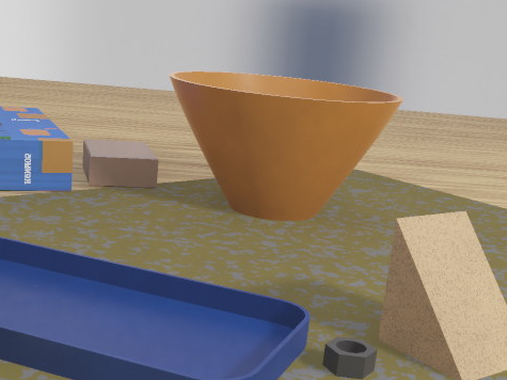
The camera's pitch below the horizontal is 12°.
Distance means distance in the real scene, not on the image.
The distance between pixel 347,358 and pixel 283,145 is 190mm.
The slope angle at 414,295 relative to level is 90°.
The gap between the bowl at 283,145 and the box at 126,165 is 36mm.
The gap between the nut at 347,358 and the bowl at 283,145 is 169mm.
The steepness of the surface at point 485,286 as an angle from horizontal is 49°.
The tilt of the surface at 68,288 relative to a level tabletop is 0°.
